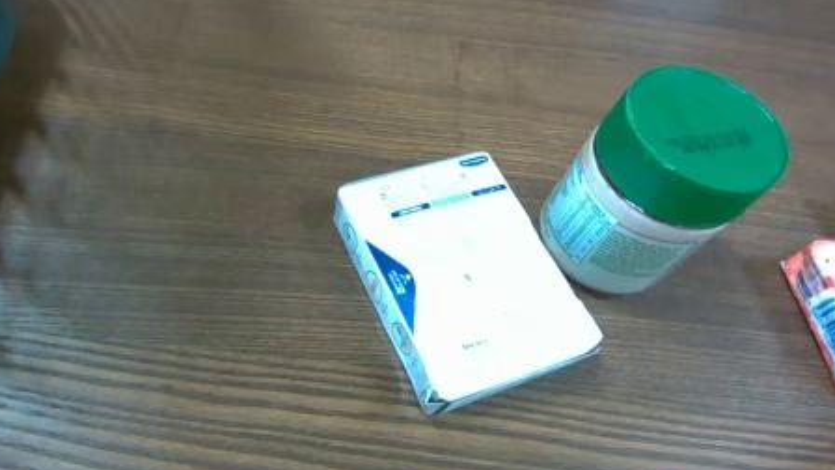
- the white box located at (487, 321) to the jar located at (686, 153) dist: 98 mm
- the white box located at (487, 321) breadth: 81 mm
